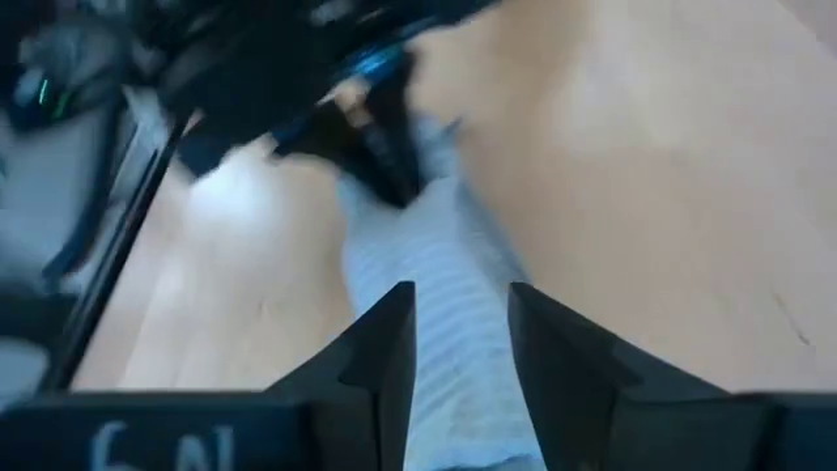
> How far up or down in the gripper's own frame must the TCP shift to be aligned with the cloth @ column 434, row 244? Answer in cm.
The gripper should go 2.1 cm down.
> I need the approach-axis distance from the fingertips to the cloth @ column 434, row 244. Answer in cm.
About 9.9 cm along the axis.
